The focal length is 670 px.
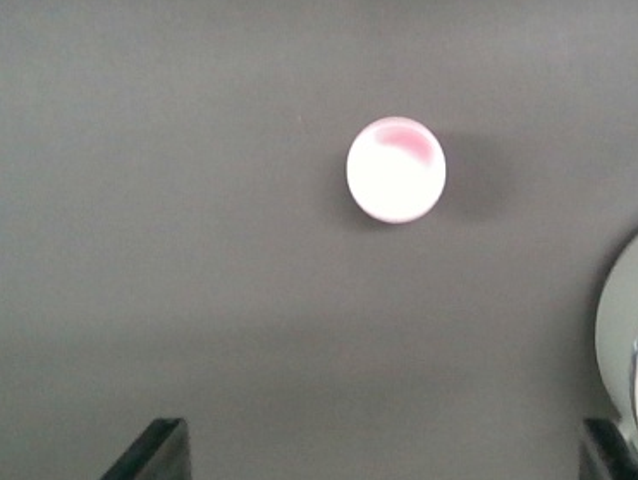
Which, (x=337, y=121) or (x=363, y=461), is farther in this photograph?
(x=363, y=461)

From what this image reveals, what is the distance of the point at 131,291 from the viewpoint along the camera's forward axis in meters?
0.654

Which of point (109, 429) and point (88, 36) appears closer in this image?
point (88, 36)

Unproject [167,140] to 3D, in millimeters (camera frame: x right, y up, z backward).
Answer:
(-135, 91, -622)

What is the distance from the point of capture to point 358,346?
2.045 ft

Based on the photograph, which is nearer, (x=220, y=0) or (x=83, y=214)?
(x=220, y=0)

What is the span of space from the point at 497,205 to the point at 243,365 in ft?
0.919

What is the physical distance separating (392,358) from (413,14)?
31.0 centimetres

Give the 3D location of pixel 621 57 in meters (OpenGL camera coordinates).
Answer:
(0.259, 0.156, -0.534)

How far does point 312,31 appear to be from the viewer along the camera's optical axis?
0.581 meters

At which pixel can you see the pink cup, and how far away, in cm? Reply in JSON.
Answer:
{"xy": [396, 169], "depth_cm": 52.4}

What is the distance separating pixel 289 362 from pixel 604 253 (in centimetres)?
30.6

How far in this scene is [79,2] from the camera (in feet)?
2.018

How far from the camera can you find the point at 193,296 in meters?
0.644

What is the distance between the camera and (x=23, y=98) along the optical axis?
641 millimetres

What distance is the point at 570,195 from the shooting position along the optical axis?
56.3cm

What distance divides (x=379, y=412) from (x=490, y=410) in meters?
0.104

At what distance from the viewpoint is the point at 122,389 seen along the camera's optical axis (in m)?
0.673
